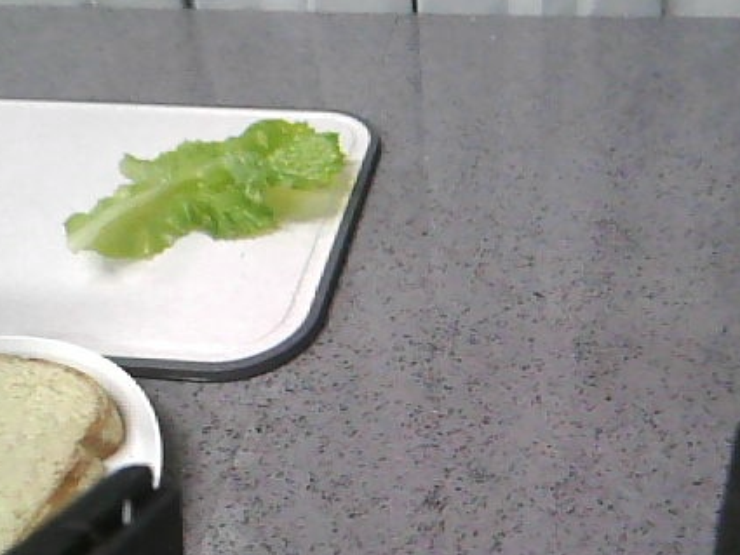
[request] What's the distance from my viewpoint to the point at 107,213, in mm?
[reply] Estimated at 453 mm.
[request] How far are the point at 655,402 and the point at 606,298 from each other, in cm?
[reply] It's about 7.0 cm.
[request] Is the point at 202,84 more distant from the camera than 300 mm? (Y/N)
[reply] Y
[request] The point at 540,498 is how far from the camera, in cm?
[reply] I'd say 33.2 cm.
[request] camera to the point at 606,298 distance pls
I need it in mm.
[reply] Estimated at 419 mm.
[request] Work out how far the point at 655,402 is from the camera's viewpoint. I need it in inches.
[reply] About 14.4 in from the camera.
